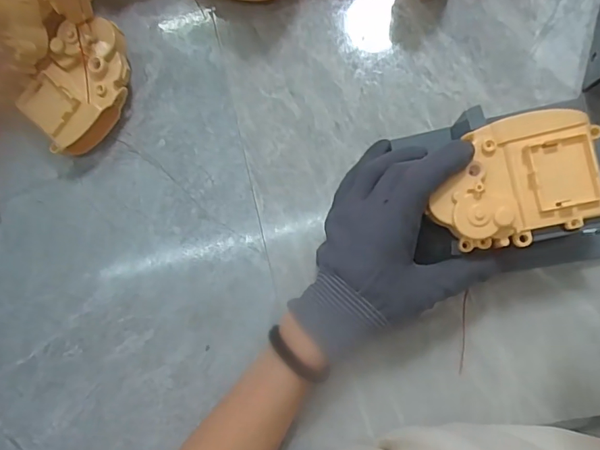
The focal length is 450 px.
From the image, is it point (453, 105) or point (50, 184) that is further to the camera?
point (50, 184)

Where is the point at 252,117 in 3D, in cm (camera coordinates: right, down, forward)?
(-3.9, -8.6, 36.2)

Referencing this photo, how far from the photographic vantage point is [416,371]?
0.328 metres

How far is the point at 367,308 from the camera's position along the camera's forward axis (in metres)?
0.283

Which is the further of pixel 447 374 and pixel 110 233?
pixel 110 233

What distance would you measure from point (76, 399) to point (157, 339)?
8.5cm

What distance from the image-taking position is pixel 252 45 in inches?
14.37

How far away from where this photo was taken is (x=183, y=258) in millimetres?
355

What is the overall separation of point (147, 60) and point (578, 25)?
1.076ft

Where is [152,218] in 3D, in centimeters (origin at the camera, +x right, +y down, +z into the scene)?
(-12.1, -0.5, 36.1)

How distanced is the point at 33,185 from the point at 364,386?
324mm

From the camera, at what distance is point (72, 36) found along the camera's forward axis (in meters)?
0.342

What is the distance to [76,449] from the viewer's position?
0.348m

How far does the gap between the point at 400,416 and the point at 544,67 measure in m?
0.273

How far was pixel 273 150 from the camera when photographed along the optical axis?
356mm

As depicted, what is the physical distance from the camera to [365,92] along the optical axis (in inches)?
13.81

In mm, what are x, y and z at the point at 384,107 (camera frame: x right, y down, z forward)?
(63, -88, 348)

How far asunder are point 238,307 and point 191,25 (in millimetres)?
234

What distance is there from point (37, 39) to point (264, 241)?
229 millimetres

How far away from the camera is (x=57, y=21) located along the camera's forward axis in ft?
1.143
